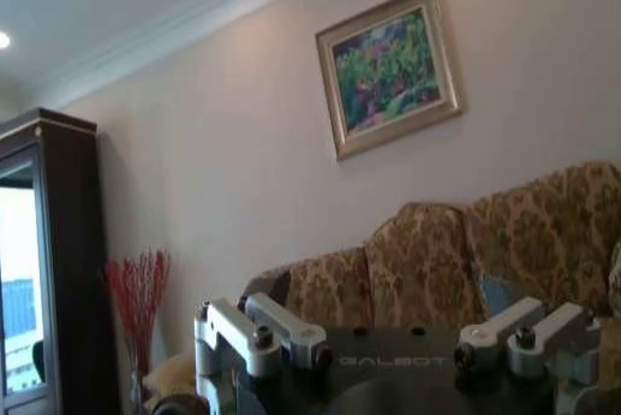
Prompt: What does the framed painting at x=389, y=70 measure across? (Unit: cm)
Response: 78 centimetres

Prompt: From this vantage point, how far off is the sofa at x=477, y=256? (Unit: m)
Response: 1.90 metres

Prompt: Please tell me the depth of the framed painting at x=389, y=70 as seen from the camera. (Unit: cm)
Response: 242 centimetres

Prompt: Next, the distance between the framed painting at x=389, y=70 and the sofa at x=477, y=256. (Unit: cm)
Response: 100 centimetres

